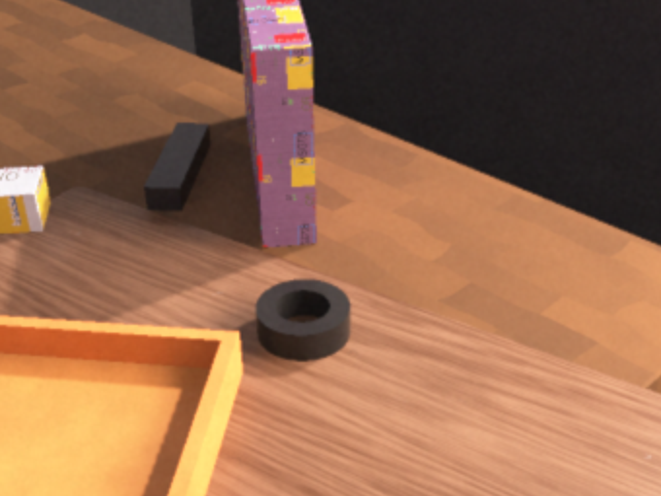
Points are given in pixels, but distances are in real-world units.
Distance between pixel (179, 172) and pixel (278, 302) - 17.9 cm
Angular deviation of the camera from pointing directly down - 57°
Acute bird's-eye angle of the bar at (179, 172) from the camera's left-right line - 84°
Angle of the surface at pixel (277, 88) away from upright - 0°
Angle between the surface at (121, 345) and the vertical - 0°
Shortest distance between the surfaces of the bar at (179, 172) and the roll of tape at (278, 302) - 14.2 cm
